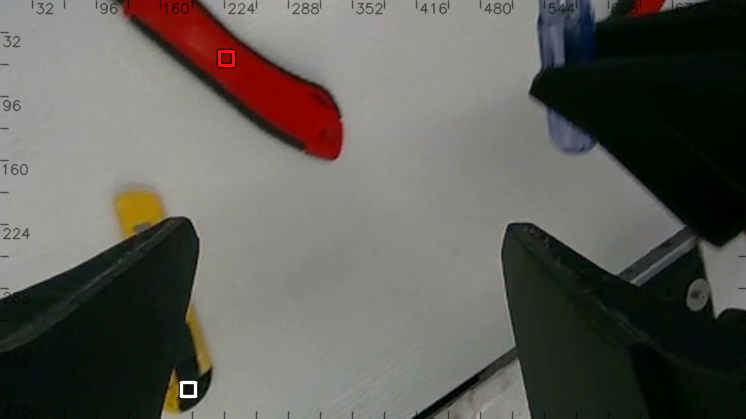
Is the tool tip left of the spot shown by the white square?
no
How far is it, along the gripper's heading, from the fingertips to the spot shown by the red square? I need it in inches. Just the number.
7.1
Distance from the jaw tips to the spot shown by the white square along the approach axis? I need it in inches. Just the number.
2.0
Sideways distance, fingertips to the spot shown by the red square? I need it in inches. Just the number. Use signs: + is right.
-2.9
